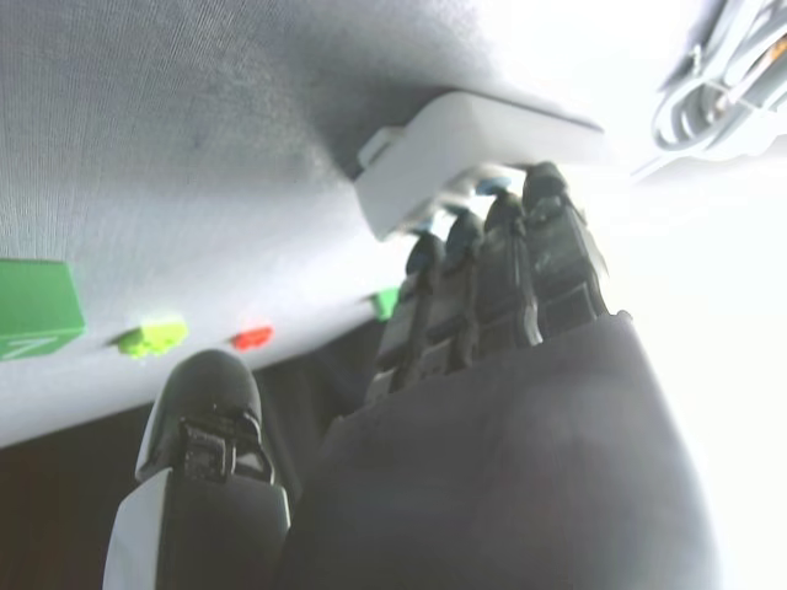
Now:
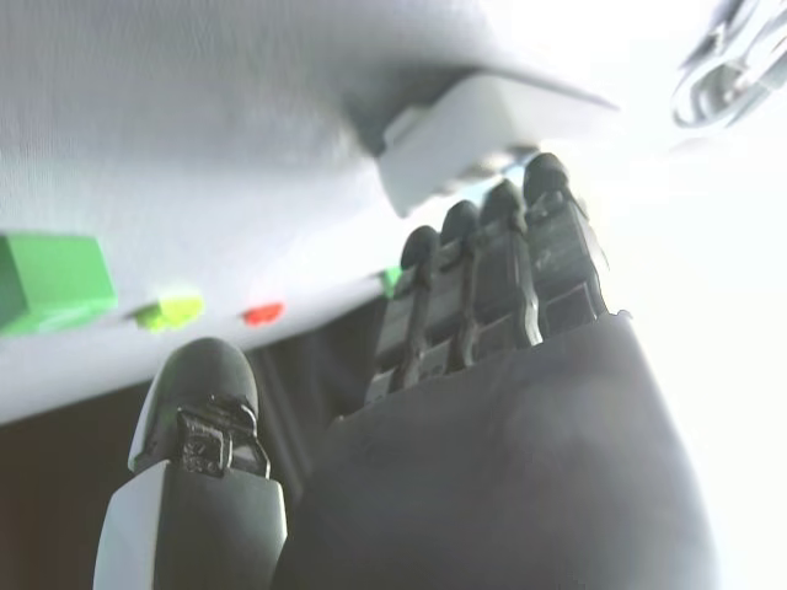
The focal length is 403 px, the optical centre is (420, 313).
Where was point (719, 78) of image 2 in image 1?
[701, 98]
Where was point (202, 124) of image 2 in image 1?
[167, 148]
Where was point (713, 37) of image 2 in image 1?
[691, 58]
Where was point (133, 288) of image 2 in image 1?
[112, 314]
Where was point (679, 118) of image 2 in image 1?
[662, 139]
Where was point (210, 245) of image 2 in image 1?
[189, 269]
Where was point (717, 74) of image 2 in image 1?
[698, 94]
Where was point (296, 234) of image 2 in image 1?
[280, 257]
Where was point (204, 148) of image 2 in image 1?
[172, 171]
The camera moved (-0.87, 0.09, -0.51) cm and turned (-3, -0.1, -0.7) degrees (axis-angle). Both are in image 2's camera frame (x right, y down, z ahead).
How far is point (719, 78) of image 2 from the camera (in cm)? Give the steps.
Same point in image 1: (701, 98)
Lens distortion: small
Without the rotation = (701, 98) rotated by (3, 0.1, 0.7) degrees = (713, 73)
Parallax in x = 713 - 719 = -6 px, too small to triangulate
Depth: about 23.1 cm
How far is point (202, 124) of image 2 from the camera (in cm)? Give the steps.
Same point in image 1: (167, 148)
Lens distortion: small
Without the rotation = (167, 148) rotated by (3, 0.1, 0.7) degrees = (164, 120)
Parallax in x = 164 - 202 = -38 px
Pixels from centre = 164 - 420 = -256 px
Depth = (focal length * move right - pixels from centre * move ahead) / parallax = (403 * (-0.87) - (-256) * (-0.51)) / (-38) = (-350.61 - 130.56) / (-38) = -481.17 / (-38) = 12.7 cm
